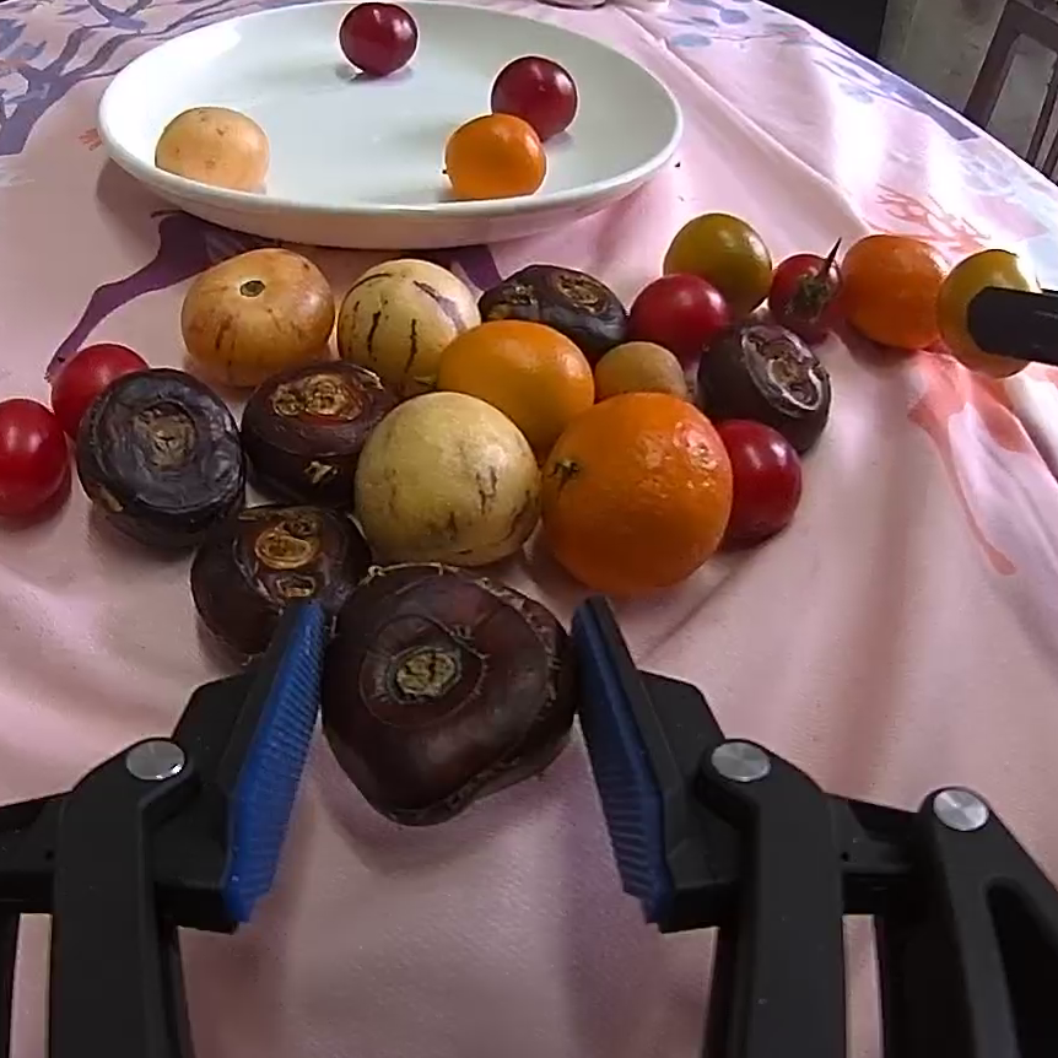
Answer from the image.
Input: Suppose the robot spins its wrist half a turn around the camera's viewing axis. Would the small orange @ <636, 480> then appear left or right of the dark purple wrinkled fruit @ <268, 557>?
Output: left
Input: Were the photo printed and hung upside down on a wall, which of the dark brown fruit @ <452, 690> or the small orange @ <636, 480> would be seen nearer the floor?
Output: the small orange
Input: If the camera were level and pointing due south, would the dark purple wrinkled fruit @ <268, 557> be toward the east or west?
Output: east
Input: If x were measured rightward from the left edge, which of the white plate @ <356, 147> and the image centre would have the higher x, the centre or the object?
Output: the centre
